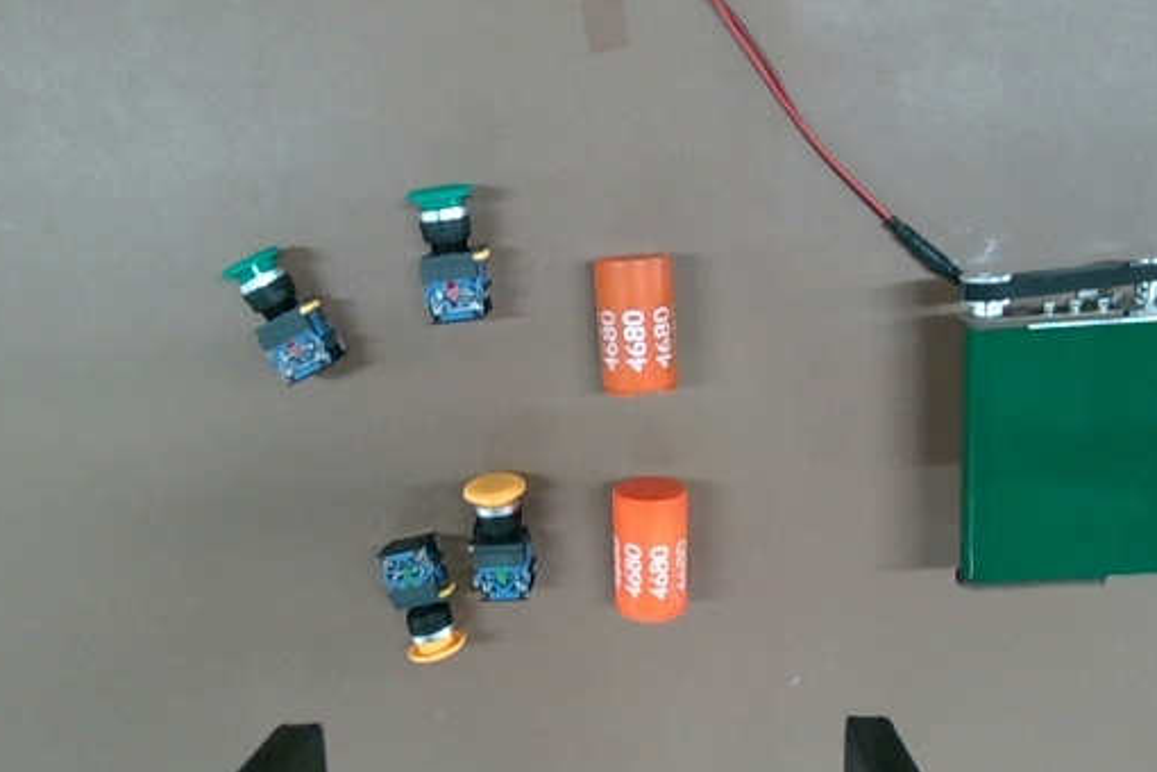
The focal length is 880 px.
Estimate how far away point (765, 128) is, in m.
0.509
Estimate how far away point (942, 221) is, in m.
0.518
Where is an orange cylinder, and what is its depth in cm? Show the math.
Location: (652, 505)
Edges: (649, 477), (649, 621)
Span in pixels = 621 - 477 = 144 px
Physical span ≈ 8.8 cm
Depth = focal length * physical span / span in pixels = 880 * 8.8 / 144 = 53.8 cm
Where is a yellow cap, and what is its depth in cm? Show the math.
Location: (495, 489)
Edges: (463, 490), (525, 490)
Span in pixels = 525 - 463 = 62 px
Physical span ≈ 3.9 cm
Depth = focal length * physical span / span in pixels = 880 * 3.9 / 62 = 55.4 cm
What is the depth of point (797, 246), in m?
0.526
